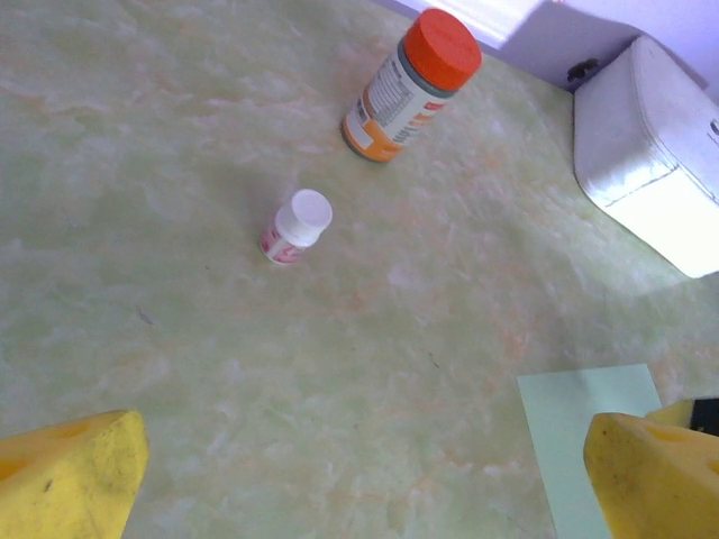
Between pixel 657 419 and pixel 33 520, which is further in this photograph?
pixel 657 419

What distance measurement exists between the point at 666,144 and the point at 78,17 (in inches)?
20.74

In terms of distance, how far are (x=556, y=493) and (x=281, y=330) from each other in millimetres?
241

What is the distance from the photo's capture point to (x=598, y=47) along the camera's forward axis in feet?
1.865

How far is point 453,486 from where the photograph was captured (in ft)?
0.935

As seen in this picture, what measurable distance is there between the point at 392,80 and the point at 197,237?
0.166m

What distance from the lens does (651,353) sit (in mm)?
463

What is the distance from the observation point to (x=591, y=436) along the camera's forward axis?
93mm

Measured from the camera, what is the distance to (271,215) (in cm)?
29.4

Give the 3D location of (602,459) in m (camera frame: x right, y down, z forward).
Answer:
(0.049, 0.039, 0.088)

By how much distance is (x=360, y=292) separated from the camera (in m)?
0.307

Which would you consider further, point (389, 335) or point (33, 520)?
point (389, 335)

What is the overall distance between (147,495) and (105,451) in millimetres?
151

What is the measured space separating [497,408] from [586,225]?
0.898 feet

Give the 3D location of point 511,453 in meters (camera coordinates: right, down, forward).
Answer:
(0.111, 0.134, 0.320)

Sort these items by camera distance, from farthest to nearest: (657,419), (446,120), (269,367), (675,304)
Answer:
(675,304) → (446,120) → (657,419) → (269,367)

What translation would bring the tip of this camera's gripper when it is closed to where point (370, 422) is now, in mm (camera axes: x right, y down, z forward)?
(5, 66, 179)

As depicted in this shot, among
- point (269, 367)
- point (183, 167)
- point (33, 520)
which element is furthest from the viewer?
point (183, 167)

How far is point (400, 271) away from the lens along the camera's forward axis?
33.2 centimetres

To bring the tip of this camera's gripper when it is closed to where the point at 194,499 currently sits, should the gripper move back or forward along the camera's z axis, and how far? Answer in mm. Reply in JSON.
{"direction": "forward", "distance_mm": 117}

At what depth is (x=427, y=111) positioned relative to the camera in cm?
30.8

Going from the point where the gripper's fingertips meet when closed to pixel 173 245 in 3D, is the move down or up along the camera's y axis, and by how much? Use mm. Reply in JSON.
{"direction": "up", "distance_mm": 44}

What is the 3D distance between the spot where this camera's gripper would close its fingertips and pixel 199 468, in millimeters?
163

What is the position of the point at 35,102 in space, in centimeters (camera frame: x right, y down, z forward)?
(-18.2, -9.4, 24.6)

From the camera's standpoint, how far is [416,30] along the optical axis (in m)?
0.274

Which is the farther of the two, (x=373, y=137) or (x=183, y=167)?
(x=373, y=137)

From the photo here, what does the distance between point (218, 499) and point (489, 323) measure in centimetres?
23.6
